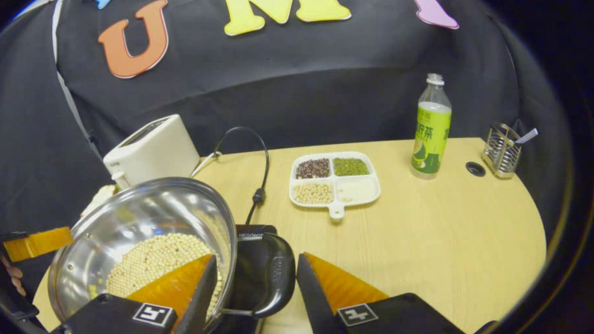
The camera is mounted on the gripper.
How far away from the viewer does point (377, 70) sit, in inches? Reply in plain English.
Estimated at 20.5 inches.
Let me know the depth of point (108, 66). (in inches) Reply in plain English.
That's 17.1 inches.
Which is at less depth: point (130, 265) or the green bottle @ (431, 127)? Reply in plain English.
Point (130, 265), by the look of it.
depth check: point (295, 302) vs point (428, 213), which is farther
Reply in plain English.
Probably point (428, 213).
